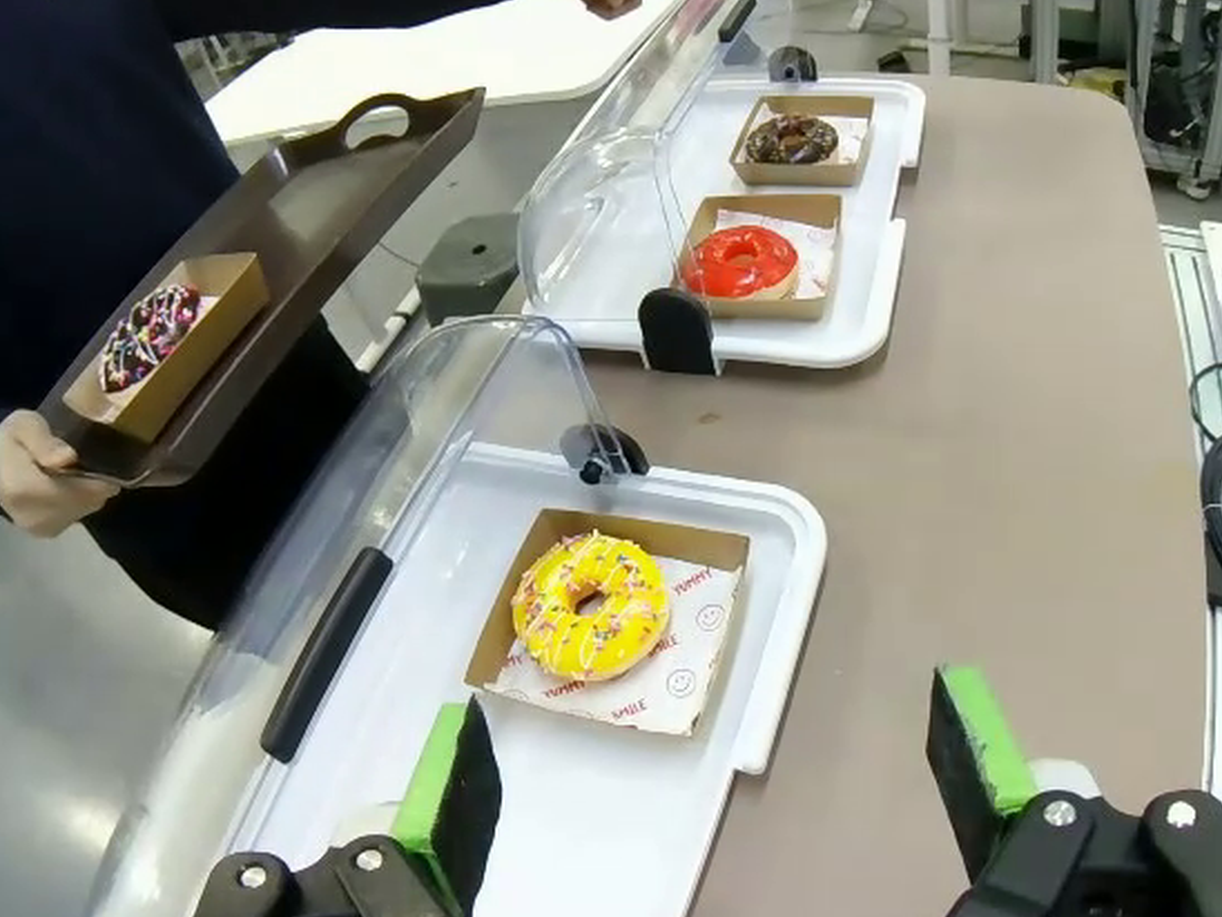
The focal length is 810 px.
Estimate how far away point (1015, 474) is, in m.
0.512
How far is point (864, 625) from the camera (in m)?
0.465
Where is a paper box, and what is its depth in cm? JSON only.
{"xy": [663, 695], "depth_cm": 45.0}
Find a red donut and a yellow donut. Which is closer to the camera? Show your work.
Red donut: pixel (748, 259), depth ≈ 65.3 cm
Yellow donut: pixel (605, 643), depth ≈ 44.8 cm
Compare the depths: 44.8 < 65.3
Closer: yellow donut
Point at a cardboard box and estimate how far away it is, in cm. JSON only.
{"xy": [139, 411], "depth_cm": 40.9}
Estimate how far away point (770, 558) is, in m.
0.485
